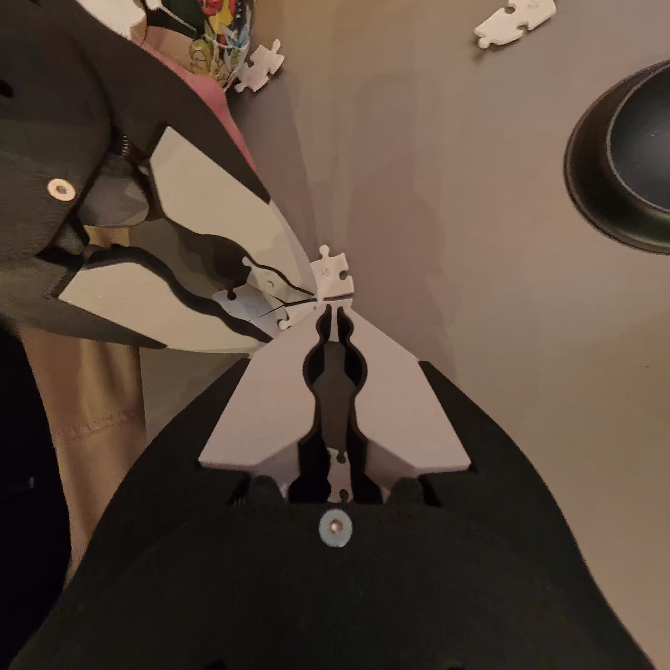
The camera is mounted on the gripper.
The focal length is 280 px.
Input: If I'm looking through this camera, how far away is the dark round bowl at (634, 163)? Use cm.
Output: Maybe 11.9 centimetres.
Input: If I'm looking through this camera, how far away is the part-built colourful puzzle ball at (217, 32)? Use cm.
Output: Maybe 14.2 centimetres.
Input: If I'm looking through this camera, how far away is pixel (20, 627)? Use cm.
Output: Maybe 17.6 centimetres.
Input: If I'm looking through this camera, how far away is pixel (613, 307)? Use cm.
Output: Maybe 12.7 centimetres.
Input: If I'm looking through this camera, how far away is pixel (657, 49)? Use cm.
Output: Maybe 13.1 centimetres.
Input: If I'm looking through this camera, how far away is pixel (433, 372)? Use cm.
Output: Maybe 9.1 centimetres.
